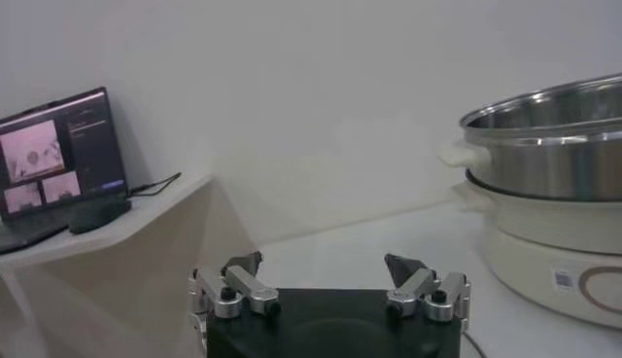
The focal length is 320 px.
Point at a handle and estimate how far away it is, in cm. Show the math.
Pixel: (463, 155)
Opposite edges: (437, 153), (489, 153)
Span in the image = 489 − 437 = 52 px
Actual span ≈ 6.5 cm
Depth = focal length × actual span / span in the image = 320 × 6.5 / 52 = 40.0 cm
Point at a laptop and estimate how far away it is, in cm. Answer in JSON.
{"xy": [61, 164], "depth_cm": 76.3}
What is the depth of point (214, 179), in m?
0.778
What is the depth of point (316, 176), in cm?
74.5
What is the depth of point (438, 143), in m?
0.696
